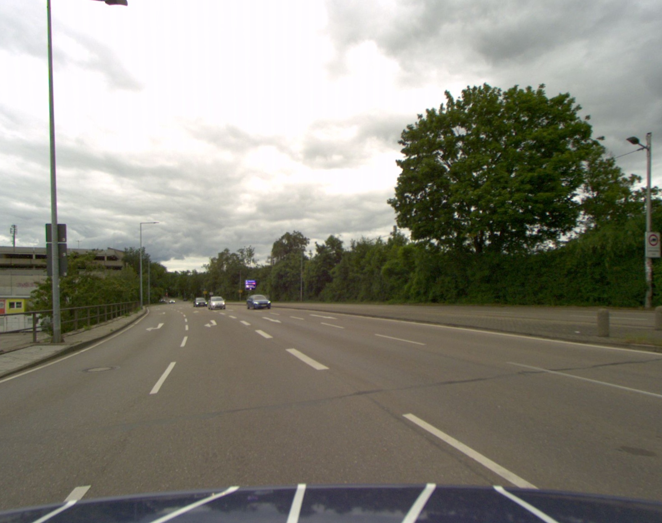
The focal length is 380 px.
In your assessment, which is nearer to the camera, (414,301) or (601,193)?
(601,193)

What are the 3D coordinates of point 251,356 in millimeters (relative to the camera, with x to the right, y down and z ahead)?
(-2150, 2542, 9846)

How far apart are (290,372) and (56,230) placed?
9.42m

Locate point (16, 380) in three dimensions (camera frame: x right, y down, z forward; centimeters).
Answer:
(-684, 256, 759)

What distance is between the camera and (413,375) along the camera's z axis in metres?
7.18

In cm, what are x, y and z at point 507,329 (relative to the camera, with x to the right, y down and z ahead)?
(600, 238, 1356)

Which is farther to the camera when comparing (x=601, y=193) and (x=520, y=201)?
(x=601, y=193)

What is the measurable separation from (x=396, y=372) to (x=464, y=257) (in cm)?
2442

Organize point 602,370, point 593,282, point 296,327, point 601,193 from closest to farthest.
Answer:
point 602,370, point 296,327, point 593,282, point 601,193

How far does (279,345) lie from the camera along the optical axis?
11787 mm

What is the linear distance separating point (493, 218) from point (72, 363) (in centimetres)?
2237

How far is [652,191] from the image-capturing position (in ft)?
77.3

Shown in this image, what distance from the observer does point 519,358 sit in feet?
28.5

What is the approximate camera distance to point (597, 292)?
862 inches

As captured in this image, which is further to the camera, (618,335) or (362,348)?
(618,335)

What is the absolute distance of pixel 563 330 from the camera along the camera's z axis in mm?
12807

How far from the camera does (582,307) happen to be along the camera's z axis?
22555 millimetres

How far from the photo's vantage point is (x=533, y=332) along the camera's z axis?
41.2ft

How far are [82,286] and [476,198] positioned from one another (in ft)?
91.8

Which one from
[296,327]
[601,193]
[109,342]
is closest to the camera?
[109,342]

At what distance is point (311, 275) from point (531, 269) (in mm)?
36207

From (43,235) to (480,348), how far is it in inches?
528

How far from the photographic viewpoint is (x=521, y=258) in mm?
26384
